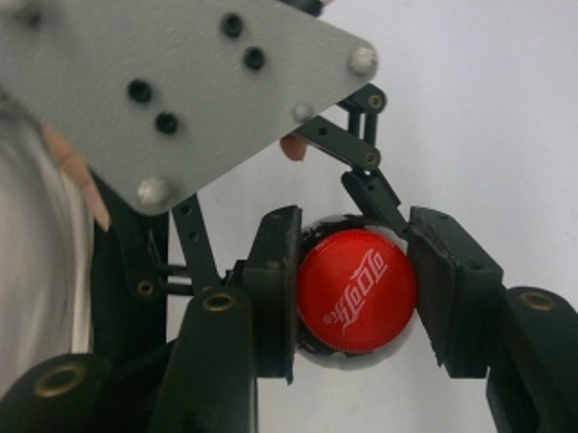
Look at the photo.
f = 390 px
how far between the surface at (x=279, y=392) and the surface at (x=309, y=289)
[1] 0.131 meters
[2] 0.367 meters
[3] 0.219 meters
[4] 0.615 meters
3
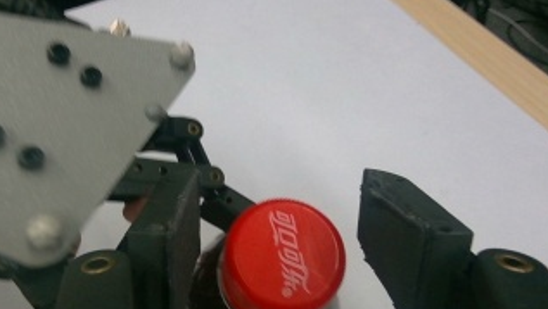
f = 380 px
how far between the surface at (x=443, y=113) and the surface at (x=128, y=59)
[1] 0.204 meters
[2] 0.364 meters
2
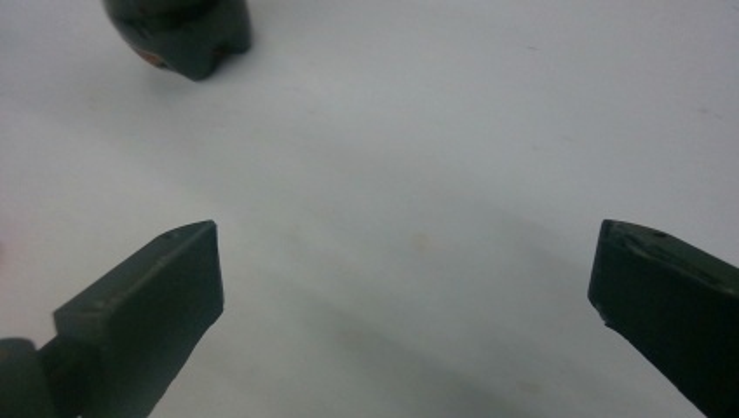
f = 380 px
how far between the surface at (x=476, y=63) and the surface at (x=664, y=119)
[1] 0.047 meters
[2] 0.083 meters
2
